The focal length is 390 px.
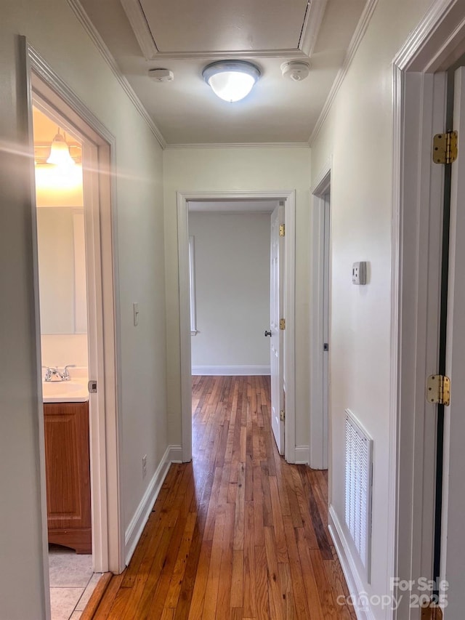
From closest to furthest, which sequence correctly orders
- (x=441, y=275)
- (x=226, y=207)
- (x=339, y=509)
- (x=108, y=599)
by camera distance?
(x=441, y=275), (x=108, y=599), (x=339, y=509), (x=226, y=207)

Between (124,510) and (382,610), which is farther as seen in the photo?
(124,510)

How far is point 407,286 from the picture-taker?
1233 mm

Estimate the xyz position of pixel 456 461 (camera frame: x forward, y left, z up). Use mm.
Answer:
(1204, -696, -471)

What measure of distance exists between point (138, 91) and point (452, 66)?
1586 millimetres

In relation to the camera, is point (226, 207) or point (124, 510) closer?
point (124, 510)

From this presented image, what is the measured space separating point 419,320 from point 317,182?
1668 millimetres

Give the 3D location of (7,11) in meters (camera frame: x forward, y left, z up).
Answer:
(1.03, 0.60, 0.79)

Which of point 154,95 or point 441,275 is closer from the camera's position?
point 441,275

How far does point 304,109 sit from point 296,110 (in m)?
0.05

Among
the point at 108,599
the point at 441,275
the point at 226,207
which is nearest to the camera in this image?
the point at 441,275

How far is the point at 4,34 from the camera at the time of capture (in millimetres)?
1021

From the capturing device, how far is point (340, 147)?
202 centimetres

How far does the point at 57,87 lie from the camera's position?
4.27ft

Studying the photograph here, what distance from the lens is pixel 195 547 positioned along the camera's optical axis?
210cm

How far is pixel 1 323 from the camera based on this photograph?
100cm

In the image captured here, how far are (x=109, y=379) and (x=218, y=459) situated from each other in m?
1.64

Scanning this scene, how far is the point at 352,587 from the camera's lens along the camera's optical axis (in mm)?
1748

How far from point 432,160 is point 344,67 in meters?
0.99

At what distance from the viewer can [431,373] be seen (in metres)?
1.25

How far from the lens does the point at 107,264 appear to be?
1.83 meters

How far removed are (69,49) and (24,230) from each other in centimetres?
78

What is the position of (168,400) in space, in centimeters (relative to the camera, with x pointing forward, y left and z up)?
(306, 50, -72)
